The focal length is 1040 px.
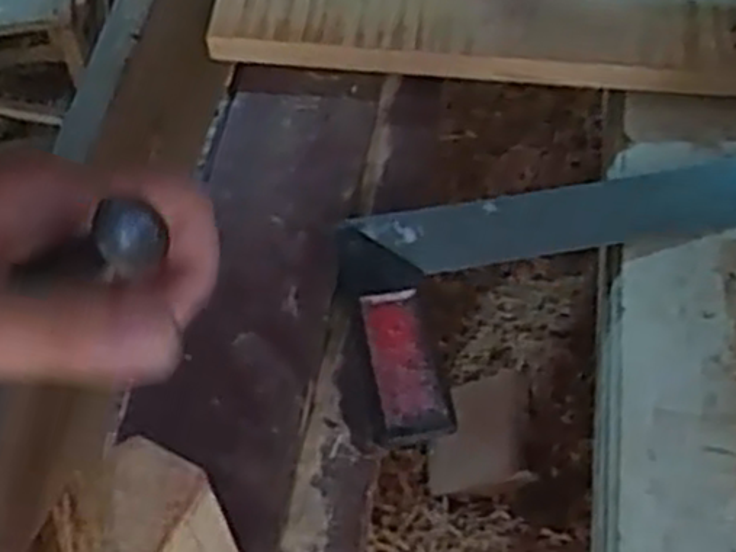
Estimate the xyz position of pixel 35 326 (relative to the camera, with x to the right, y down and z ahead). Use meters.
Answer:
(-0.081, 0.012, 0.257)

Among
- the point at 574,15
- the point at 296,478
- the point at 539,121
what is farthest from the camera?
the point at 539,121

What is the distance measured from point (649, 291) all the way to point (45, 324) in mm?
376

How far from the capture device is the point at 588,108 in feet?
3.813

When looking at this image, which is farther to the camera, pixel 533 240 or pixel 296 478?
pixel 533 240

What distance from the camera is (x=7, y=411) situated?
1.876 feet

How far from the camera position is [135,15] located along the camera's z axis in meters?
0.734

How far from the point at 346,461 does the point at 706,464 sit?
17.5cm

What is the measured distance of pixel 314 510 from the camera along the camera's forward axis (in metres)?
0.496

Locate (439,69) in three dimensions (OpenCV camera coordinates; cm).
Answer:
(4.2, -12.1, 60.7)

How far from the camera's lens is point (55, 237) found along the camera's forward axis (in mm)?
281

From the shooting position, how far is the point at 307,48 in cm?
61.2

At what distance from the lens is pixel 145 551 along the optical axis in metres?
0.299

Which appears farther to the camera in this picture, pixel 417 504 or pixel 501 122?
pixel 501 122

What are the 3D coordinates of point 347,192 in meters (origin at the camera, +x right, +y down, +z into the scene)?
(-0.011, -0.046, 0.579)

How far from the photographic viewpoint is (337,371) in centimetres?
53.3

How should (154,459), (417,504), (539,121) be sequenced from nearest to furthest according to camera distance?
(154,459) < (417,504) < (539,121)

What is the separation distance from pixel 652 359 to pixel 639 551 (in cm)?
10.2

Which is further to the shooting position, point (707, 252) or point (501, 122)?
point (501, 122)

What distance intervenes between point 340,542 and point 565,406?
0.452 meters

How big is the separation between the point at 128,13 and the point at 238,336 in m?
0.321

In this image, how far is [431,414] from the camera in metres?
0.516

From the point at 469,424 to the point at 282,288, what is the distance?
0.410 meters
